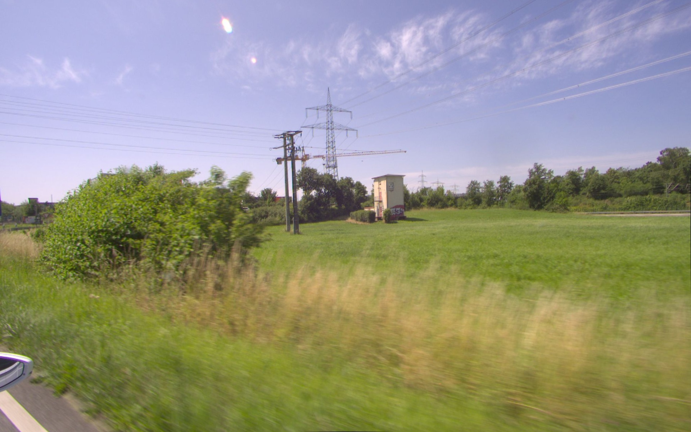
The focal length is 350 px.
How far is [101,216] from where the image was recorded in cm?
864

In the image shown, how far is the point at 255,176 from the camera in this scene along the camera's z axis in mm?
7866

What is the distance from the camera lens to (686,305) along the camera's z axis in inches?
389

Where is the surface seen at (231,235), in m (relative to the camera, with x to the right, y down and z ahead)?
(-2.31, 0.24, 7.12)

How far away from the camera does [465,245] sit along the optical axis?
1017 inches

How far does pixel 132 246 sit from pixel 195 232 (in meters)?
2.51

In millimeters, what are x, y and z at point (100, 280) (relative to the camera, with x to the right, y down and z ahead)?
(-5170, 1170, 7457)

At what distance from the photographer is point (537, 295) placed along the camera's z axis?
1171cm

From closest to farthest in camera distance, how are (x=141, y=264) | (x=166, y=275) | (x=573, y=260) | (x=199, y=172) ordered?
(x=166, y=275) → (x=141, y=264) → (x=199, y=172) → (x=573, y=260)

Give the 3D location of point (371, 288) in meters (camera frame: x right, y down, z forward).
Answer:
(0.97, 2.38, 13.25)

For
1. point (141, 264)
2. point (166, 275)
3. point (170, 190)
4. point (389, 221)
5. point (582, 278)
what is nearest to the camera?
point (166, 275)

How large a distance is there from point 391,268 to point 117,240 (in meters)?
11.8

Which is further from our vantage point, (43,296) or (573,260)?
(573,260)

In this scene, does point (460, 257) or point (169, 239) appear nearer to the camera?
point (169, 239)

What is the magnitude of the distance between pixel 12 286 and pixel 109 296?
2.26 metres

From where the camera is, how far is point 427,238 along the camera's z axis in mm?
32438

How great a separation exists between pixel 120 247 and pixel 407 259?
1480cm

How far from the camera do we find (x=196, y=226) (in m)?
7.31

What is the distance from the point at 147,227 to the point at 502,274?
42.7 feet

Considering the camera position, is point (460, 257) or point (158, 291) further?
point (460, 257)

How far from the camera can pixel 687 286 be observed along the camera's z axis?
11.7m

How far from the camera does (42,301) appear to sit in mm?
5383

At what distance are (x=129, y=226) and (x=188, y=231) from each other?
8.54 ft
